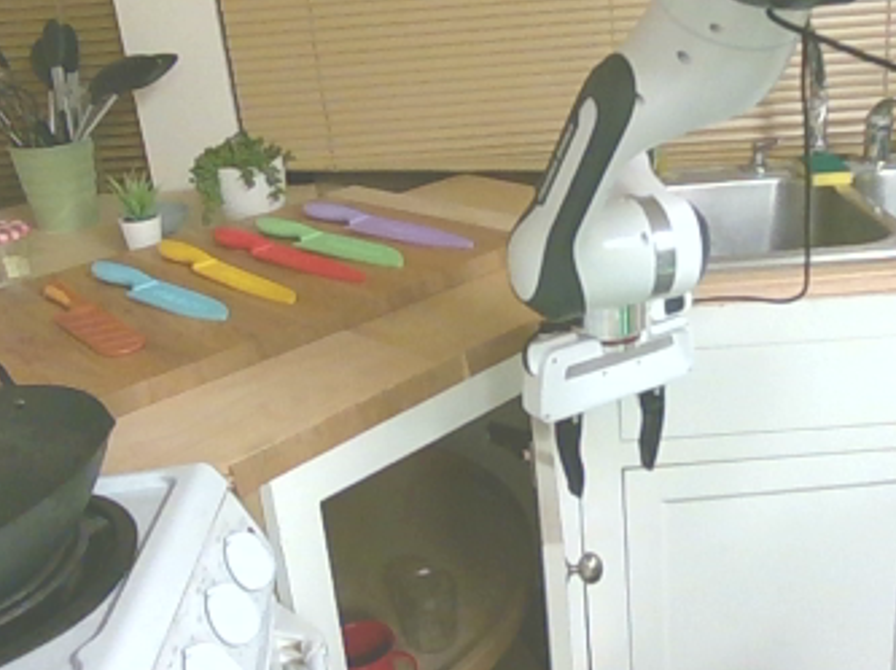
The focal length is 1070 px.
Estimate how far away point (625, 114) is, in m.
0.783
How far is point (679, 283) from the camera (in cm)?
93.9
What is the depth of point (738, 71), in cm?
75.1
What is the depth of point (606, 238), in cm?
90.4
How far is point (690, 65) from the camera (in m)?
0.754
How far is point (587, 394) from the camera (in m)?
1.059
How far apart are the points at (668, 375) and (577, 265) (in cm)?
27.2
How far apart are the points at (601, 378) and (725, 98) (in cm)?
37.2
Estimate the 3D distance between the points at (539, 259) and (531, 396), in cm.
19.3
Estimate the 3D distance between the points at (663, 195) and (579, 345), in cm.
17.6
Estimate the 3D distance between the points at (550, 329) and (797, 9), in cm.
41.2
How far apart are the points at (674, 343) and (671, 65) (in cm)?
40.7
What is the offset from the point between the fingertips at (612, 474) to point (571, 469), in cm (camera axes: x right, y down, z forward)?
-4.4, -1.0, -3.1
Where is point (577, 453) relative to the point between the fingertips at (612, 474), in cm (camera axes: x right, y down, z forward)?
-3.9, -2.9, -5.1
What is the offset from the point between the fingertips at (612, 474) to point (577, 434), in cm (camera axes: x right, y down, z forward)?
-4.0, -4.9, -5.7
